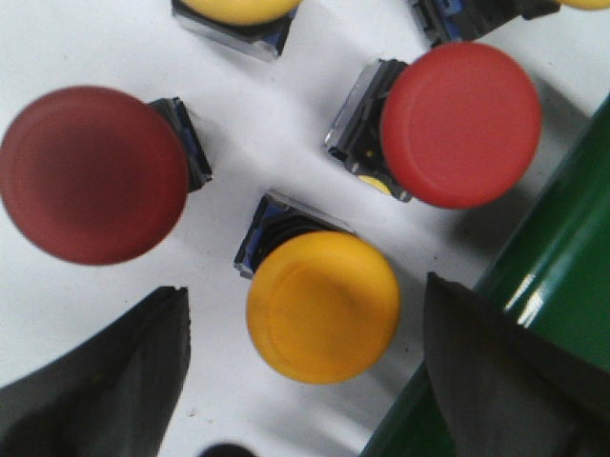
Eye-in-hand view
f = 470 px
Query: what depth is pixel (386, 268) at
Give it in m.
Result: Pixel (386, 268) sits about 0.12 m away.
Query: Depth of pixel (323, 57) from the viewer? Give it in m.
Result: Approximately 0.18 m.
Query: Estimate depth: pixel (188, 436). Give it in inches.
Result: Depth: 8 in.
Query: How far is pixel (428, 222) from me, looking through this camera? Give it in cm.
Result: It's roughly 19 cm from the lens.
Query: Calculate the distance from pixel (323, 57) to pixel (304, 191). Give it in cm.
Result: approx 5 cm
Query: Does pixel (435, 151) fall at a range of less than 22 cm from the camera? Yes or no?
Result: yes
